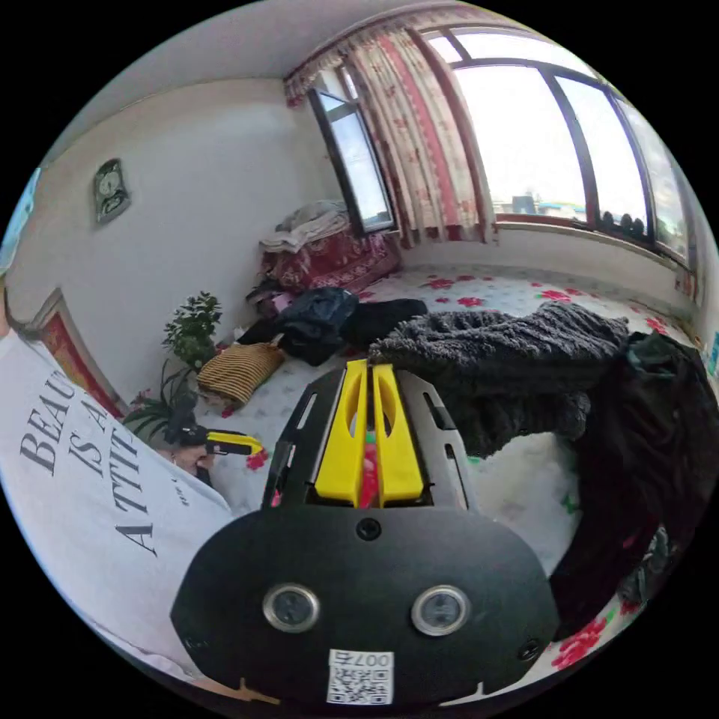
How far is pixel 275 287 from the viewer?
1.739m

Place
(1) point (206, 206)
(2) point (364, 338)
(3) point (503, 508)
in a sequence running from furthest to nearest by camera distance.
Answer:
(1) point (206, 206) → (2) point (364, 338) → (3) point (503, 508)

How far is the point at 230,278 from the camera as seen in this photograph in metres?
1.699

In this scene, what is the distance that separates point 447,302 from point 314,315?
34.96 inches

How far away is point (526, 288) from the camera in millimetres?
1194

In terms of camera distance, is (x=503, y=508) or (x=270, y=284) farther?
(x=270, y=284)

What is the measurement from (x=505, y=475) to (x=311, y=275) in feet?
5.860

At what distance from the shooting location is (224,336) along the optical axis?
178.4 cm

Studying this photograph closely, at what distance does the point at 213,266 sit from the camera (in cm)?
156.7

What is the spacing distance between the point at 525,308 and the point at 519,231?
883 mm

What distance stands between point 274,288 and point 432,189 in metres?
1.708

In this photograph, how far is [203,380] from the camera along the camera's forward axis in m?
1.001

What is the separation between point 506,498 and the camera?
1.275ft

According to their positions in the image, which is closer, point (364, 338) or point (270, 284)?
point (364, 338)

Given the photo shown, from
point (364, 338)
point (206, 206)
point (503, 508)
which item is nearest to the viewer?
point (503, 508)

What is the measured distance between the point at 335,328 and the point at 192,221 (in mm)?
1807

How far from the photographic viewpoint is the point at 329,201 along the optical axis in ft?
5.734

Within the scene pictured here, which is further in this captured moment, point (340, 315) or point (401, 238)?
point (401, 238)

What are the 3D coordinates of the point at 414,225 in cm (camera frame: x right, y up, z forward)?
(56.8, 137.7, 174.9)

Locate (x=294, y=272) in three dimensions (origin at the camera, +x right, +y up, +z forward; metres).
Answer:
(-0.515, 0.773, 1.613)

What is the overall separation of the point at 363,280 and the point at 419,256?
0.676m

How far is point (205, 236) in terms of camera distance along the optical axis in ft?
4.664

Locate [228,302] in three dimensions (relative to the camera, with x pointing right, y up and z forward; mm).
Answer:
(-1223, 610, 1749)
